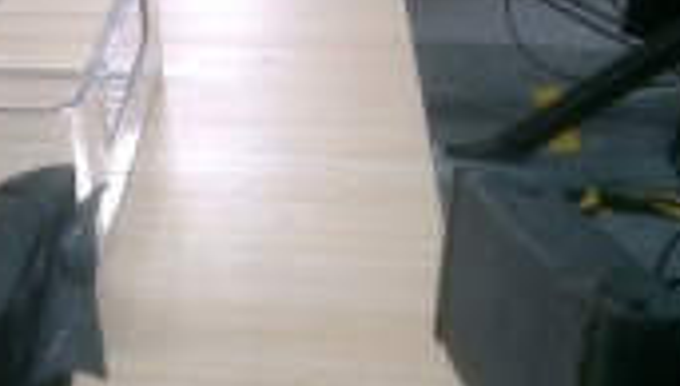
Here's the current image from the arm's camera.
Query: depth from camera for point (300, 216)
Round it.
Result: 13 inches
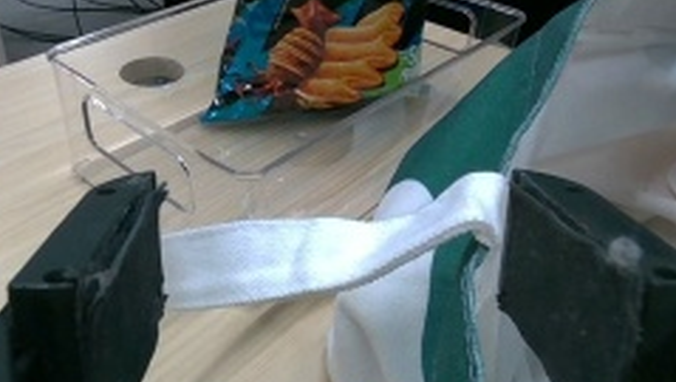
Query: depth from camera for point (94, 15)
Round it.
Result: 78 inches
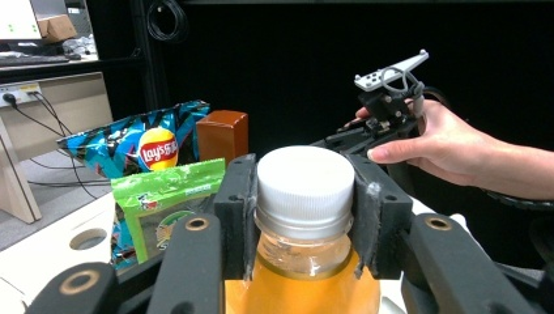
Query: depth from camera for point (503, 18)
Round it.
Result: 31 inches
